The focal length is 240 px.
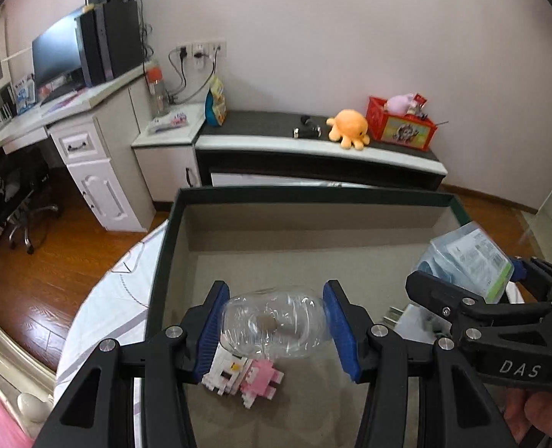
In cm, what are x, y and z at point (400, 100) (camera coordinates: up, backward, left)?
(58.8, -89.2, -59.4)

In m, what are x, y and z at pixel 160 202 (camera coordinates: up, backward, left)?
(0.112, -1.126, 0.605)

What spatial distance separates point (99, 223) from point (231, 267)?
52.39 inches

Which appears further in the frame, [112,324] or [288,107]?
[288,107]

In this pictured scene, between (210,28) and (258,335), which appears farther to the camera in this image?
(210,28)

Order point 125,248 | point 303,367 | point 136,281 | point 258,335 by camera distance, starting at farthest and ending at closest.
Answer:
point 125,248 → point 136,281 → point 303,367 → point 258,335

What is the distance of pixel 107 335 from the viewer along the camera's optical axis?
0.145 m

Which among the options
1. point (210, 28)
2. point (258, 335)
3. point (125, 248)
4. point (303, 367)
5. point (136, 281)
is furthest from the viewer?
point (125, 248)

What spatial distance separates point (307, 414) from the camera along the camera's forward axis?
12.4 centimetres

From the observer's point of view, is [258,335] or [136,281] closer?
[258,335]

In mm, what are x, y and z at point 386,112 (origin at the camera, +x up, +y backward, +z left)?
(509, -899, -504)

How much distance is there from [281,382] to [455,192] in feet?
6.466

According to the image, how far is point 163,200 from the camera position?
44.25 inches

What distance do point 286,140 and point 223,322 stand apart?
91.1 cm

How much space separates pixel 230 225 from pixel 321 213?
0.083 m

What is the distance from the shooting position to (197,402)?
4.86 inches

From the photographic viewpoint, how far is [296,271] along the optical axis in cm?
20.0

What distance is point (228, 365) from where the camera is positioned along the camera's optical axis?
0.405ft

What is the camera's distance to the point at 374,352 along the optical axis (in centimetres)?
6.7

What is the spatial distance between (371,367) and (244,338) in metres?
0.059

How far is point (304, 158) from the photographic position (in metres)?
0.935

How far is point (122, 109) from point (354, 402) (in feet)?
3.589

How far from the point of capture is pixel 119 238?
1045 millimetres
